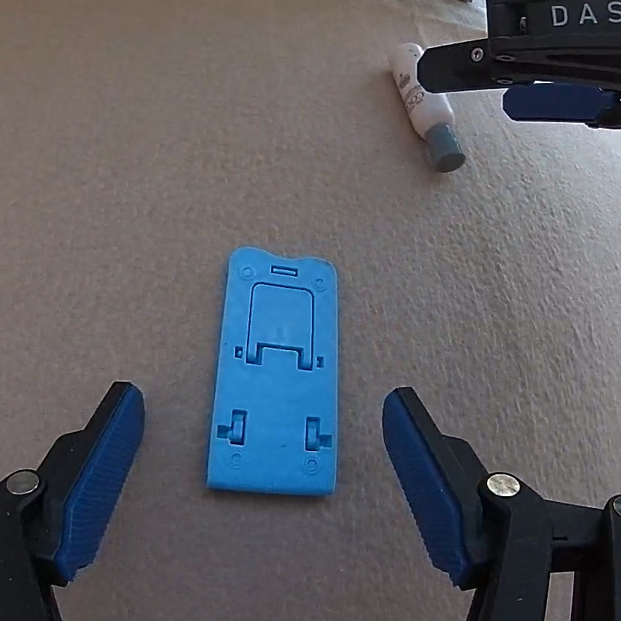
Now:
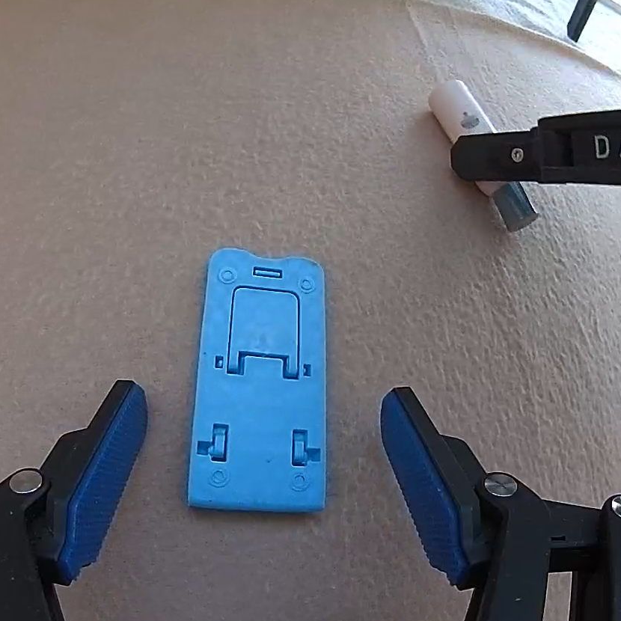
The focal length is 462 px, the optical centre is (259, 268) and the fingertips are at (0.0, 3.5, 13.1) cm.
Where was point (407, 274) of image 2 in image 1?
[413, 276]
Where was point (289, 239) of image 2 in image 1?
[303, 241]
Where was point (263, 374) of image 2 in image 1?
[279, 365]
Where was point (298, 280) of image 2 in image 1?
[312, 279]
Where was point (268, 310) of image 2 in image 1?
[284, 305]
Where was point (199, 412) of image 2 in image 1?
[219, 398]
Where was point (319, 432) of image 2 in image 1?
[331, 420]
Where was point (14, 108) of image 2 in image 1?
[38, 107]
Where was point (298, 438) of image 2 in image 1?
[311, 425]
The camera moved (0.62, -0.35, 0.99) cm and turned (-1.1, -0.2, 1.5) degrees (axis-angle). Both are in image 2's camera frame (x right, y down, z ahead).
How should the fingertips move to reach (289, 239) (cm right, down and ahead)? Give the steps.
Match in image 1: (303, 241)
Lens distortion: small
With the camera's turn undone = (303, 241) rotated by (1.1, 0.2, -1.5) degrees = (304, 231)
Parallax in x = 304 - 289 = 15 px
Pixels from centre = 304 - 259 = 45 px
Depth = (focal length * move right - pixels from centre * move ahead) / parallax = (462 * 0.62 - 45 * 0.99) / 15 = (286.44 - 44.55) / 15 = 241.89 / 15 = 16.1 cm
Right of the camera = (x - centre x) * depth / focal length = (289 - 259) * 16.1 / 462 = 1.0 cm
Down from the camera = (y - centre y) * depth / focal length = (239 - 268) * 16.1 / 462 = -1.0 cm
Offset = (right, down, depth) - fingertips = (1.0, -1.0, 16.1) - (0.0, 3.5, 13.1) = (1.0, -4.5, 3.0) cm
Between the fingers? no
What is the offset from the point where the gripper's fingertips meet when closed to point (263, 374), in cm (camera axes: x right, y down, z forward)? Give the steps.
Match in image 1: (279, 365)
Lens distortion: small
With the camera's turn undone = (279, 365) rotated by (1.1, 0.2, -1.5) degrees = (283, 355)
Parallax in x = 283 - 263 = 20 px
Pixels from centre = 283 - 259 = 24 px
Depth = (focal length * move right - pixels from centre * move ahead) / parallax = (462 * 0.62 - 24 * 0.99) / 20 = (286.44 - 23.76) / 20 = 262.68 / 20 = 13.1 cm
Right of the camera = (x - centre x) * depth / focal length = (263 - 259) * 13.1 / 462 = 0.1 cm
Down from the camera = (y - centre y) * depth / focal length = (374 - 268) * 13.1 / 462 = 3.0 cm
Offset = (right, down, depth) - fingertips = (0.1, 3.0, 13.1) - (0.0, 3.5, 13.1) = (0.1, -0.5, 0.0) cm
Between the fingers? yes
